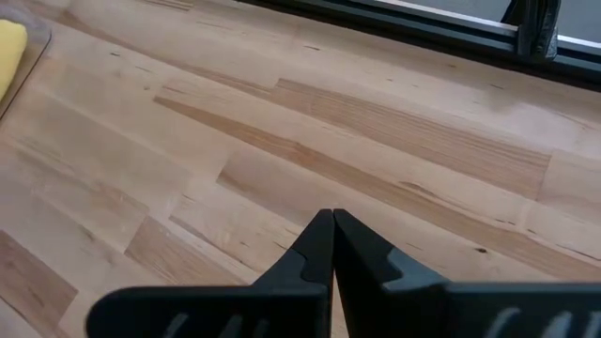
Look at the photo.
Which is further into the scene, point (93, 148) or point (271, 180)? -> point (93, 148)
How far back from the lens is point (117, 188)? [cm] Number only. -> 28.7
Let me know the depth of point (99, 254). [cm] Number only. -> 26.9
is point (50, 284) closer than 60 cm to the camera
(yes/no) -> Yes
In three-dimensional space, how far apart are point (50, 284) and point (117, 188)? [cm] Number only. -> 10.0
